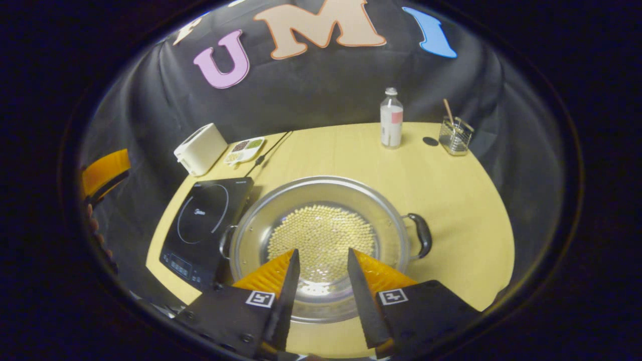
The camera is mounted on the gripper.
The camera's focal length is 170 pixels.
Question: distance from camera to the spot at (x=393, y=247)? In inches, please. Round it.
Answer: About 8 in from the camera.

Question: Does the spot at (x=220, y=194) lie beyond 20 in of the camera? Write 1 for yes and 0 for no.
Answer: 0

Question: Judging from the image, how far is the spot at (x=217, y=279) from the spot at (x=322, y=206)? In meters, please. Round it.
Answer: Around 0.28 m, point to point.

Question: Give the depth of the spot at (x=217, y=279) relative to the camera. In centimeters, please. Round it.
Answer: Around 21 cm.

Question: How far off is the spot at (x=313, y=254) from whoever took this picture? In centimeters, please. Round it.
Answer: Maybe 27 cm.

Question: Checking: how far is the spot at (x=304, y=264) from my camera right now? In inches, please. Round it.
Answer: Estimated at 10 in.

